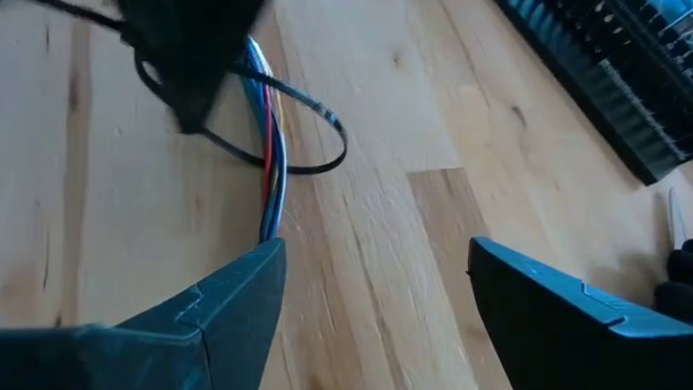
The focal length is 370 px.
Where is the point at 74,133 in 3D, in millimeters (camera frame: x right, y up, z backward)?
(-131, 29, -174)

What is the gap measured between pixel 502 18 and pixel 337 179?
23.8 centimetres

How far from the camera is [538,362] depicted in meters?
0.07

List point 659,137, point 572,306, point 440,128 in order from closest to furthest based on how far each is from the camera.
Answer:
point 572,306 → point 440,128 → point 659,137

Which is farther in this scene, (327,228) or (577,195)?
(577,195)

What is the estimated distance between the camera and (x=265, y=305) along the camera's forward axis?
0.08 m

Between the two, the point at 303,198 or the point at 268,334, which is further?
the point at 303,198

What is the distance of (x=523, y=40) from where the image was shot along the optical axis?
318mm

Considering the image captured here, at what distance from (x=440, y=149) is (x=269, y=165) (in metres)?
0.11

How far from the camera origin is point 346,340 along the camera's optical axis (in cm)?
17.2

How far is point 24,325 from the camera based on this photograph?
140 mm

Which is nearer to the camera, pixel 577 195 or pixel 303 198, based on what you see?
pixel 303 198

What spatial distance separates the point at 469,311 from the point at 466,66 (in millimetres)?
184

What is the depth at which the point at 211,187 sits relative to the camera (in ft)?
0.60

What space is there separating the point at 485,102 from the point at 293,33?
146 mm

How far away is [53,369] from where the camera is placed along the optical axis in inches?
1.36

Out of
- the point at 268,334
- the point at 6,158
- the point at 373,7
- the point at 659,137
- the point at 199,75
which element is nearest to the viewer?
the point at 268,334

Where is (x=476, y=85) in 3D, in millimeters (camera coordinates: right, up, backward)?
(98, 83, -275)

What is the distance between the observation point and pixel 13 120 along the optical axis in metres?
0.17

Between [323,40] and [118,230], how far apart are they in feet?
0.56

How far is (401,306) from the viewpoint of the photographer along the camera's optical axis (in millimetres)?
187

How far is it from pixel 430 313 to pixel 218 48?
0.16 m

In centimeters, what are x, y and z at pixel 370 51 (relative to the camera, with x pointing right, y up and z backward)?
(1.7, 10.1, -25.6)
